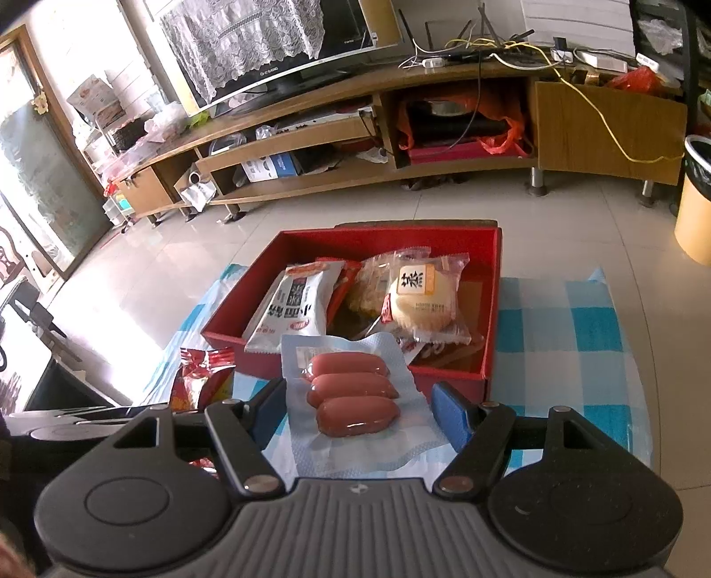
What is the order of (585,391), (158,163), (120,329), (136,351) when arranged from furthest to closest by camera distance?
(158,163) → (120,329) → (136,351) → (585,391)

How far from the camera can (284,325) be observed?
295 mm

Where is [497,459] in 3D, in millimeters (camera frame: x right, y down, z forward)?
(31, 34, 64)

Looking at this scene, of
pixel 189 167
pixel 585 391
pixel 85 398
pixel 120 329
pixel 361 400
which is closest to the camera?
pixel 361 400

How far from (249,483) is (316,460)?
0.065 metres

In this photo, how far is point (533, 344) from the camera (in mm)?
289

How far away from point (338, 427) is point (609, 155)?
0.881m

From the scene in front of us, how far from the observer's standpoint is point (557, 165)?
67.0 centimetres

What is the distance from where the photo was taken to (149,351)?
91.7cm

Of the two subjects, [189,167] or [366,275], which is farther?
[189,167]

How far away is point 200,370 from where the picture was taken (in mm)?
200

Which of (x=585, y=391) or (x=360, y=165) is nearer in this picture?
(x=585, y=391)

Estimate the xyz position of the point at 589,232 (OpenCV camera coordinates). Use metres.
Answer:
(0.600, -0.198, 0.691)

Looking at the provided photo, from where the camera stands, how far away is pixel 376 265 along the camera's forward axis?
1.238 ft

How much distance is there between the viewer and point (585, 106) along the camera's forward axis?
51.5 centimetres

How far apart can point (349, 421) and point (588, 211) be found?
943 mm

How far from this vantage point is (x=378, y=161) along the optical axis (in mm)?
951

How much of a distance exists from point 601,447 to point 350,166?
1047 mm

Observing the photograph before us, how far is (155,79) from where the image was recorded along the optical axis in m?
1.133

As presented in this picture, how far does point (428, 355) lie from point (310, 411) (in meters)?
0.173

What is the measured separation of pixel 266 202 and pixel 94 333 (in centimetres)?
100.3

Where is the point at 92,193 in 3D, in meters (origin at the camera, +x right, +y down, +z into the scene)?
(-2.206, -0.958, 1.968)

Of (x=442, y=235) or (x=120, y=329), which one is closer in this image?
(x=442, y=235)
